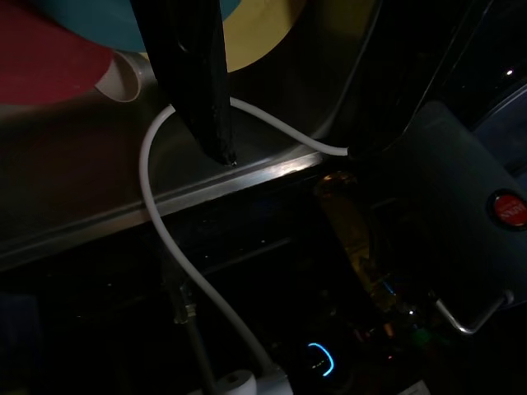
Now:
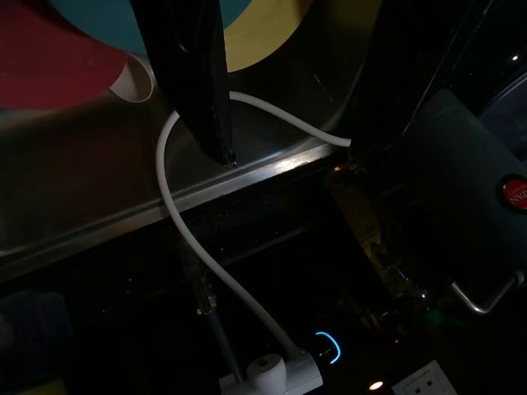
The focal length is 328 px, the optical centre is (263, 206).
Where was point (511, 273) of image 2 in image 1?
[500, 293]
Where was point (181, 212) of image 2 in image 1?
[163, 216]
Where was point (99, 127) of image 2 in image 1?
[83, 125]
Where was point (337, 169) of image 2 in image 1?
[327, 178]
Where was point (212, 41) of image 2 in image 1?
on the gripper
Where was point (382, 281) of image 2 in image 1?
[369, 295]
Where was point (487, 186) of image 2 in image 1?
[477, 201]
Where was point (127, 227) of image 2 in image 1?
[106, 230]
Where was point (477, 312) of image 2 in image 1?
[462, 332]
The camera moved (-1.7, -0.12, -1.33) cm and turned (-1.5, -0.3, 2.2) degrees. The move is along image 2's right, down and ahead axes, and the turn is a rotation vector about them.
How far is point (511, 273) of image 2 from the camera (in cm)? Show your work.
Match in image 1: (500, 293)
Lens distortion: small
Without the rotation = (500, 293) rotated by (1.5, 0.3, -2.2) degrees = (504, 275)
Shift in x = 504 - 511 = -7 px, too small to triangulate
Depth by eye ≈ 34.2 cm
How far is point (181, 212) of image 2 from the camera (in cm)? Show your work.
Match in image 1: (163, 216)
Lens distortion: small
Without the rotation = (163, 216) rotated by (1.5, 0.3, -2.2) degrees = (165, 211)
Shift in x = 165 - 181 = -16 px
Pixels from centre = 165 - 263 = -98 px
Depth = (focal length * move right - pixels from centre * move ahead) / shift = (328 * (-1.7) - (-98) * (-1.33)) / (-16) = (-557.6 - 130.34) / (-16) = -687.94 / (-16) = 43.0 cm
